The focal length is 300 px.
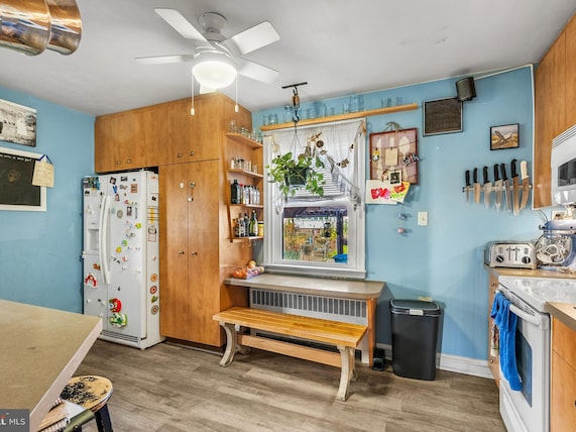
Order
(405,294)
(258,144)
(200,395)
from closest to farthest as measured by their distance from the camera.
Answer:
(200,395) < (405,294) < (258,144)

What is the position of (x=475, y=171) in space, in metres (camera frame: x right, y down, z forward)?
(1.58, -0.38, 2.59)

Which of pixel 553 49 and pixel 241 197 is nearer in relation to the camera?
pixel 553 49

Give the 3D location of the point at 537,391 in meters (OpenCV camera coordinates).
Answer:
(1.19, 0.83, 1.47)

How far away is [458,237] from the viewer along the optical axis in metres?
2.69

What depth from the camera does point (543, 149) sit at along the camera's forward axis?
2.27 metres

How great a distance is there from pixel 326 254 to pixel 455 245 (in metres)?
1.19

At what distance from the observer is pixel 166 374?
2575 millimetres

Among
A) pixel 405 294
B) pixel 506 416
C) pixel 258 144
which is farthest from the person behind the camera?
pixel 258 144

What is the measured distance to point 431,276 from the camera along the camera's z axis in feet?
9.07

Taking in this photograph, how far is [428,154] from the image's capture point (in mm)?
2780

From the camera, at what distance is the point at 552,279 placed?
1.94 m

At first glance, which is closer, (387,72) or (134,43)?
(134,43)

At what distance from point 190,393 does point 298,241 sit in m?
1.70

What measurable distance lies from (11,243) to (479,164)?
434 cm

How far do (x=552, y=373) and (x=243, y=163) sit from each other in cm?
274

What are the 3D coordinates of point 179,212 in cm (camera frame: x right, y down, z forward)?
(-114, -4, 314)

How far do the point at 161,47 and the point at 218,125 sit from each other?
87 cm

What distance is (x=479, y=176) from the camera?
2.62 m

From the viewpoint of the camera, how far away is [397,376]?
8.35 feet

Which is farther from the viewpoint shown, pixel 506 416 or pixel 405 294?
pixel 405 294

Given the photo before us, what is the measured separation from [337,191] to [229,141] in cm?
121

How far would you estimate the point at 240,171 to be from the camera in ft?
10.0
